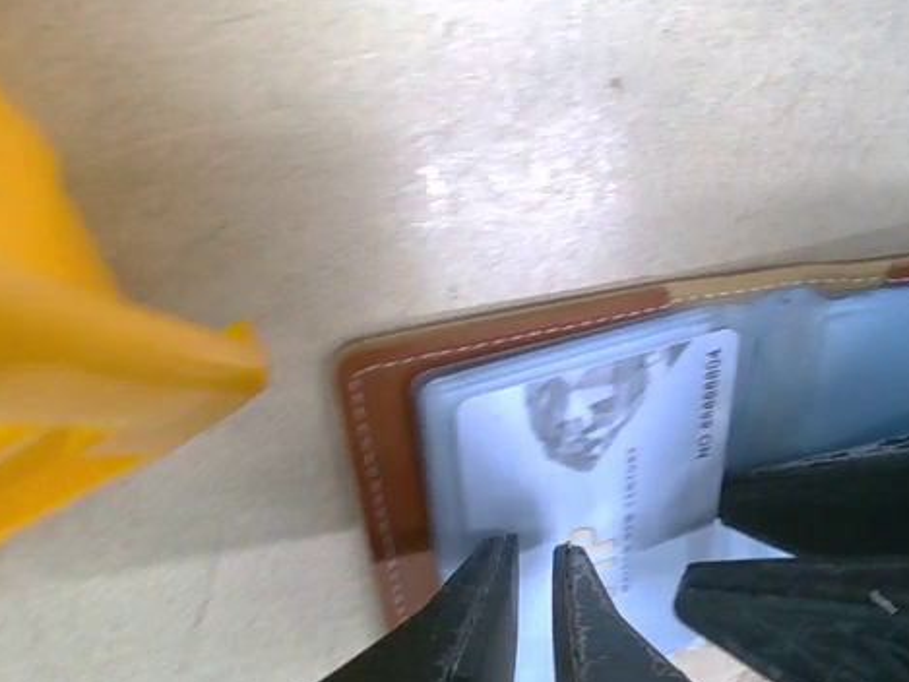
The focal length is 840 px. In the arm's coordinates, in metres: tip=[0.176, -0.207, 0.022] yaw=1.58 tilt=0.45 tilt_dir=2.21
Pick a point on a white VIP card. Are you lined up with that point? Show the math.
White VIP card: pixel (592, 444)
Where the gripper would land: (520, 533)
Gap right in the picture: about 0.014 m
Gap up in the picture: about 0.016 m
Picture right, in the arm's axes = (cos(yaw), sin(yaw)) = (cos(1.58), sin(1.58)) = (-0.009, 1.000)
Picture up, in the arm's axes = (-sin(yaw), cos(yaw)) = (-1.000, -0.009)
Move = gap right * picture right + gap up * picture up = 0.014 * (-0.009, 1.000) + 0.016 * (-1.000, -0.009) = (-0.016, 0.014) m
Target = tip + move = (0.176, -0.207) + (-0.016, 0.014) = (0.160, -0.193) m
Length of the move = sqrt((-0.016)^2 + 0.014^2) = 0.021 m
Lined up (within 0.02 m)? 0.021 >= 0.02, so no
